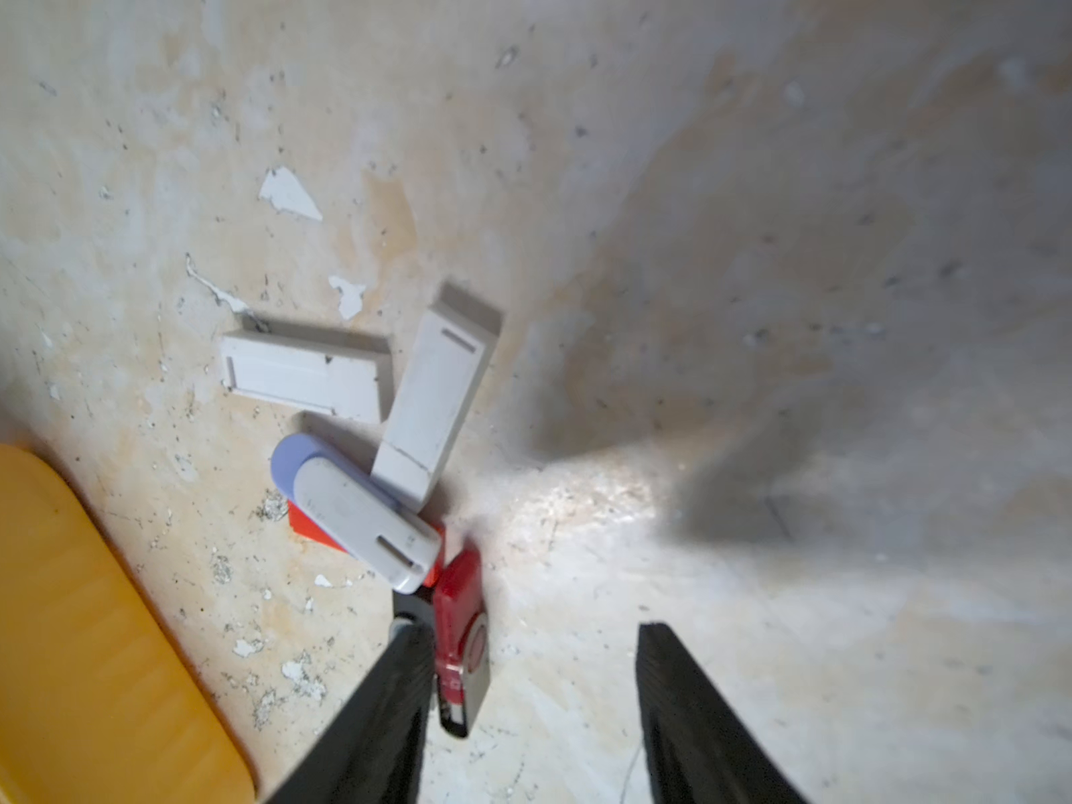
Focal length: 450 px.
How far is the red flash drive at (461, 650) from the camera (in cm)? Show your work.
Actual size ≈ 5.4 cm
Endpoints: (457, 554), (465, 735)
Size in the image = sqrt((465 - 457)^2 + (735 - 554)^2) = 181 px
Distance = focal length * actual size / size in the image = 450 * 5.4 / 181 = 13.4 cm
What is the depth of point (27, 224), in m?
0.164
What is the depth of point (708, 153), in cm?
8.6
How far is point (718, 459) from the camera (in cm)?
10.2
